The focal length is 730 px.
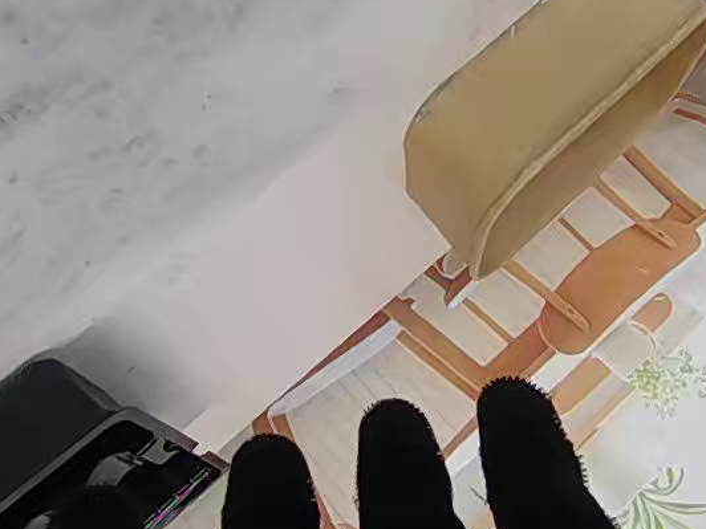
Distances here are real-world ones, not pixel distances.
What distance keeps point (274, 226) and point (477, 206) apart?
86 mm

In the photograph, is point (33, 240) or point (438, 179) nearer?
point (33, 240)

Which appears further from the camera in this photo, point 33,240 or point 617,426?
point 617,426

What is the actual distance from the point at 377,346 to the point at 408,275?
0.316ft

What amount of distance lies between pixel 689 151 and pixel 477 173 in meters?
0.43

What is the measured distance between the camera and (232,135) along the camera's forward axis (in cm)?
23.5

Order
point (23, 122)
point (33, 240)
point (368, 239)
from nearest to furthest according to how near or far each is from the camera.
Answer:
point (23, 122)
point (33, 240)
point (368, 239)

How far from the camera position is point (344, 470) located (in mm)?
536

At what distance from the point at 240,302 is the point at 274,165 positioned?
86 mm

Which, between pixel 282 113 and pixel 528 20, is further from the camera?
pixel 528 20

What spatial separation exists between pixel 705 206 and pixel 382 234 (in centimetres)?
37.4

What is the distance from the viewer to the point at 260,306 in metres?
0.35

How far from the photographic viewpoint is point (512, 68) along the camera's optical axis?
1.034 ft

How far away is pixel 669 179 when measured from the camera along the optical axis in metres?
0.63

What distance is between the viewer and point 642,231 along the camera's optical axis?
603 mm

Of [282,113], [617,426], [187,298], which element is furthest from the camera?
[617,426]

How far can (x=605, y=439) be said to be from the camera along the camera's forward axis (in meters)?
0.53

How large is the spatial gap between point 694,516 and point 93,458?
423 millimetres

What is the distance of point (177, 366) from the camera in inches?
13.06

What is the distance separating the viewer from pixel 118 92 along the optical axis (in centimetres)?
19.1

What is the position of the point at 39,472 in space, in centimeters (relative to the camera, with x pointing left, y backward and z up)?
(9.2, -23.3, -6.3)

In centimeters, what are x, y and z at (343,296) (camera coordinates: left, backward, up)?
(0.4, -41.9, -1.9)

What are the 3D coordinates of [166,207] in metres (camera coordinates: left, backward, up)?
(0.056, -0.241, 0.017)
